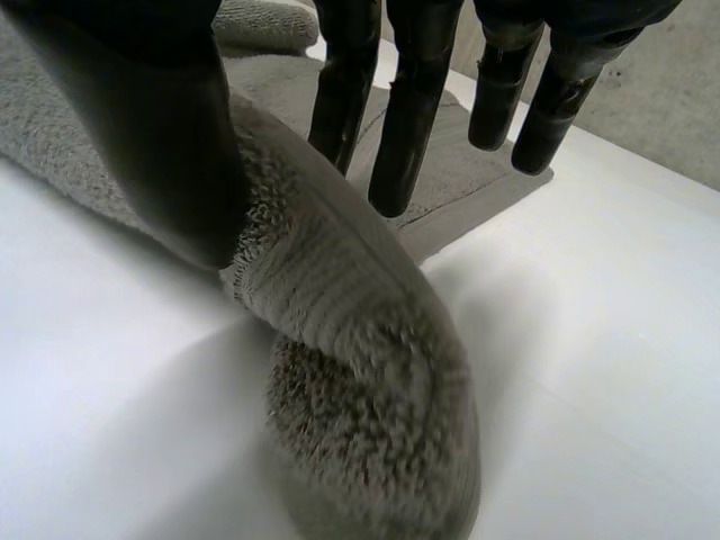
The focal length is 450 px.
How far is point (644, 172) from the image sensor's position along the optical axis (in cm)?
53.4

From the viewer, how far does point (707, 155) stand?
541 mm

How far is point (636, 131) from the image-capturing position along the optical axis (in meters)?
0.577

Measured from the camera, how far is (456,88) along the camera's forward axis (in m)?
0.634

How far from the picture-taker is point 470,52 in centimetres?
67.0

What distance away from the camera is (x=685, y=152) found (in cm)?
55.4

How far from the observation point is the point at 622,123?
58.3 cm

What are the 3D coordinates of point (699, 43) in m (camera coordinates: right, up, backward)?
(0.399, 0.259, -0.511)

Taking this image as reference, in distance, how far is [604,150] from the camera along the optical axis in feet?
1.836

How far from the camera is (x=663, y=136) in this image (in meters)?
0.562
